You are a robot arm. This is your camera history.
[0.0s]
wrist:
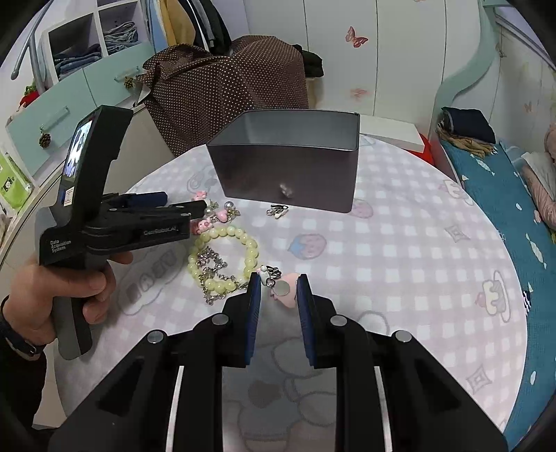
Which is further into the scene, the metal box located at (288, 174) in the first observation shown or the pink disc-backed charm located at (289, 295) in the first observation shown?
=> the metal box
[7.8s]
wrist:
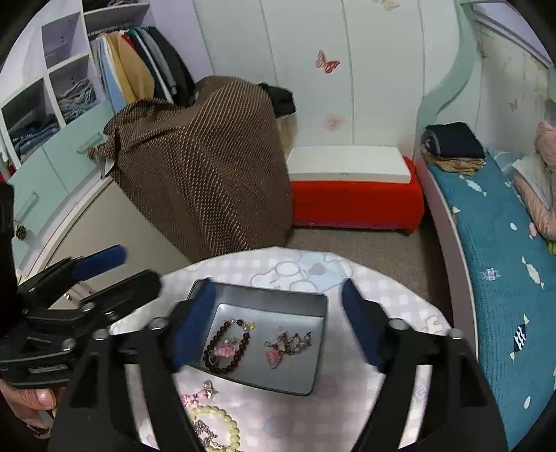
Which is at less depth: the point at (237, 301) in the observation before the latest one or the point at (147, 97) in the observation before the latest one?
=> the point at (237, 301) in the observation before the latest one
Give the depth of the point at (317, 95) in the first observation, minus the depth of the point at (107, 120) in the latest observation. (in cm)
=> 52.0 centimetres
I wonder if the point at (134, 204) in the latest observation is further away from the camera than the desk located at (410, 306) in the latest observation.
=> yes
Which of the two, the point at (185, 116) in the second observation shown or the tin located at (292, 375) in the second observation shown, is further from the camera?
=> the point at (185, 116) in the second observation shown
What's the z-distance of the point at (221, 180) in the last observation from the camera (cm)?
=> approximately 56.5 centimetres
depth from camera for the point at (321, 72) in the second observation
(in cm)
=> approximately 87.0 centimetres
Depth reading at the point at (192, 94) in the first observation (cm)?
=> approximately 59.4 centimetres
